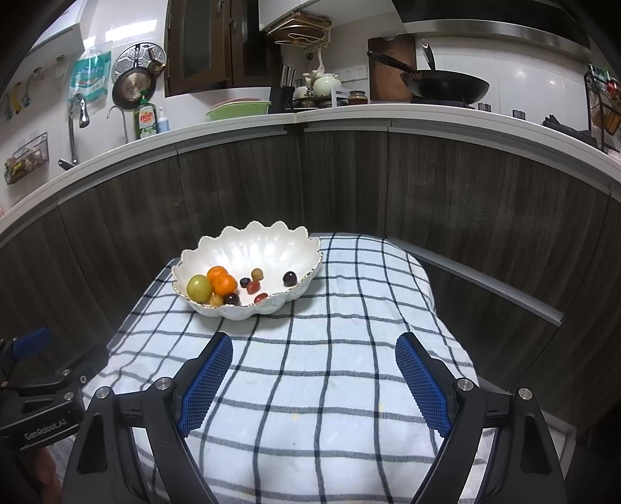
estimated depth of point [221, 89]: 94.4 cm
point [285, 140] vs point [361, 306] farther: point [285, 140]
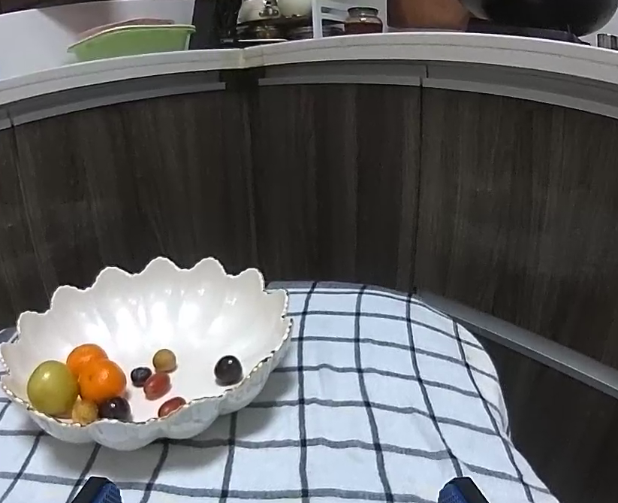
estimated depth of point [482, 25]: 71.7 cm
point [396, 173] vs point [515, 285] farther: point [396, 173]
